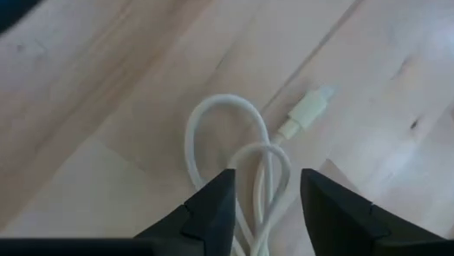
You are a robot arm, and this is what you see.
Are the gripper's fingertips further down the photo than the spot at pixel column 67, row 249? No.
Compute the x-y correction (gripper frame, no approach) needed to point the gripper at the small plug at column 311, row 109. The sideways and vertical offset from the gripper's axis to the small plug at column 311, row 109 is 0.8 inches right and 0.9 inches up.
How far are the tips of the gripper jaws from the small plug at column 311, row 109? The fingertips are 1.6 inches from the small plug at column 311, row 109.
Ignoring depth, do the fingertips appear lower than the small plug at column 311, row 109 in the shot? Yes.
